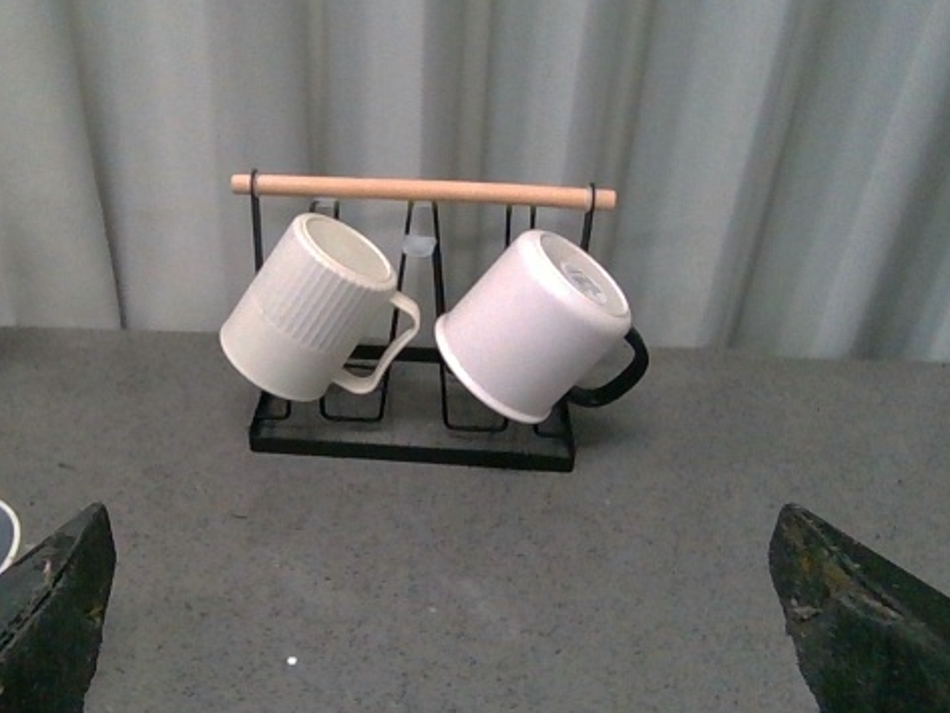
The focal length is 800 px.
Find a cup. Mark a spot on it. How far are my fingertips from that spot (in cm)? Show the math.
Where the fingertips would meet: at (424, 525), depth ≈ 10.0 cm
Cup: at (294, 330), depth ≈ 48.7 cm
Forward = object depth - fingertip depth = 48.7 - 10.0 = 38.7 cm
Right of the fingertips ≈ -4.9 cm
Down from the fingertips ≈ -3.2 cm
Straight-line distance = √(forward² + right² + down²) = √(38.7² + (-4.9)² + (-3.2)²) = 39.1 cm
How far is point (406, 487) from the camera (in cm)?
52.9
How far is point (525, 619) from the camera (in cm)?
43.6
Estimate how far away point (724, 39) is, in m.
0.578
